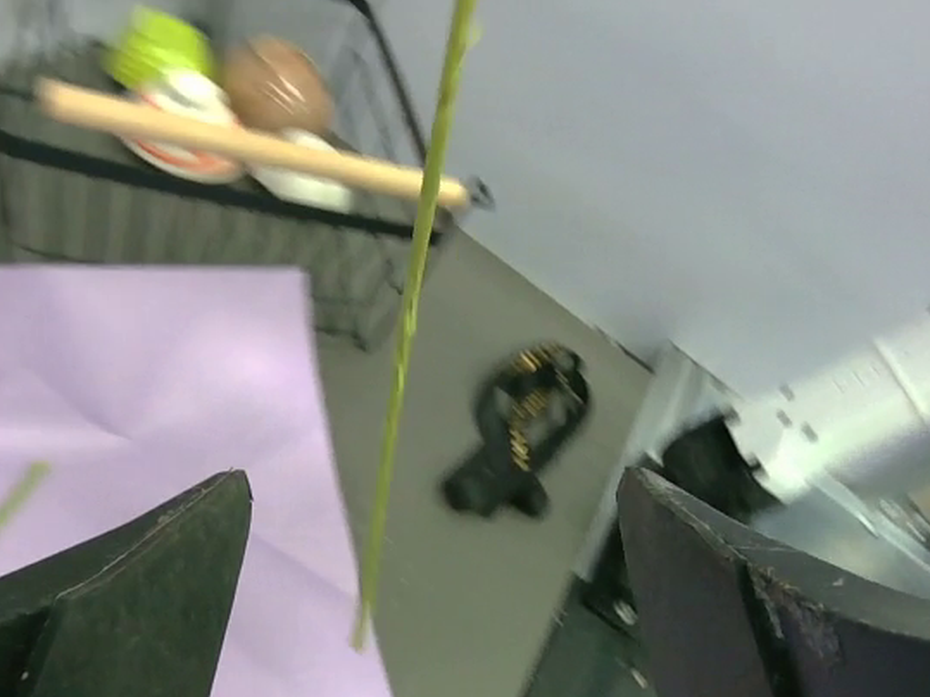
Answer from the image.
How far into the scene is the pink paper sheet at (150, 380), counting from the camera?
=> 18.4 inches or so.
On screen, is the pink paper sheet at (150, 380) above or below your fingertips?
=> In the picture, the pink paper sheet at (150, 380) is above the fingertips.
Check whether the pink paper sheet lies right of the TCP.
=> No
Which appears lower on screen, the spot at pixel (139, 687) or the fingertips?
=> In the photo, the spot at pixel (139, 687) appears lower than the fingertips.
